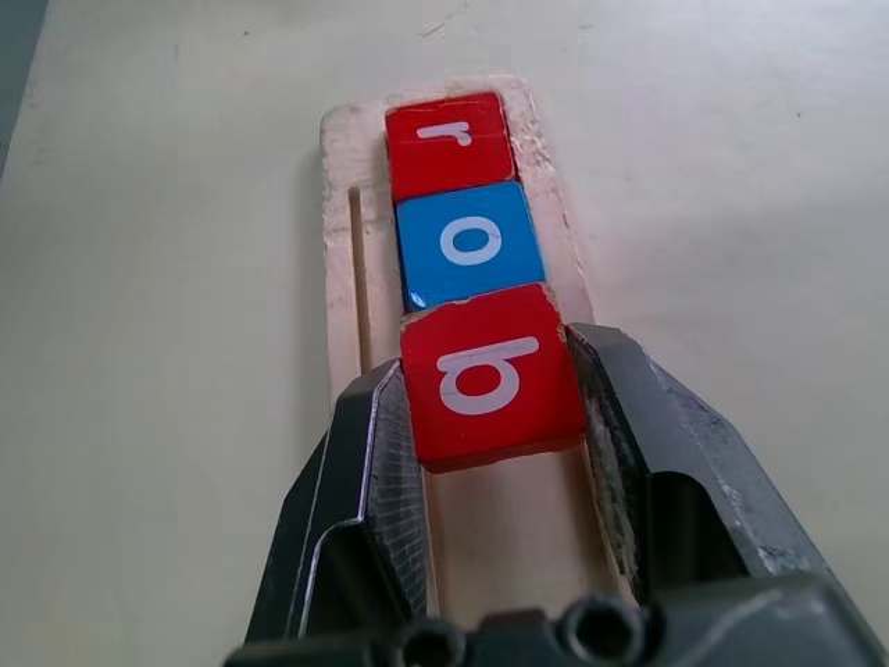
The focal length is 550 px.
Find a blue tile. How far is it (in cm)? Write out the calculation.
Position in the image: (467, 242)
Edges: (401, 257), (533, 227)
Size in the image = √((533 - 401)² + (257 - 227)²) = 135 px
Actual size ≈ 3.1 cm
Depth = focal length × actual size / size in the image = 550 × 3.1 / 135 = 12.6 cm
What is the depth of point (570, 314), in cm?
12.3
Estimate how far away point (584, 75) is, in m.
0.165
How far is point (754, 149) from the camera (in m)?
0.153
